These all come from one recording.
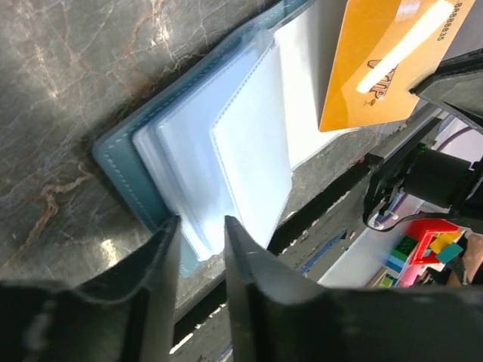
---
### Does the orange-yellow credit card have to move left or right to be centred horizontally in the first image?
left

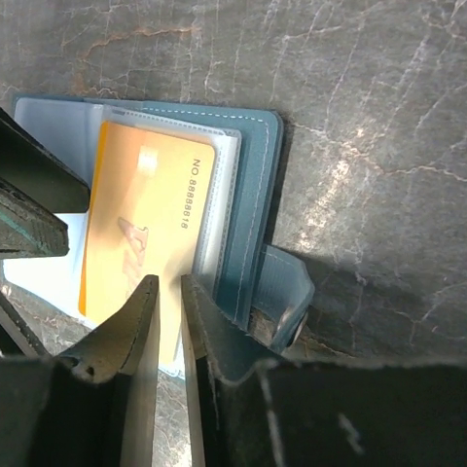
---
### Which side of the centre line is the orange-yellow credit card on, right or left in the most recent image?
left

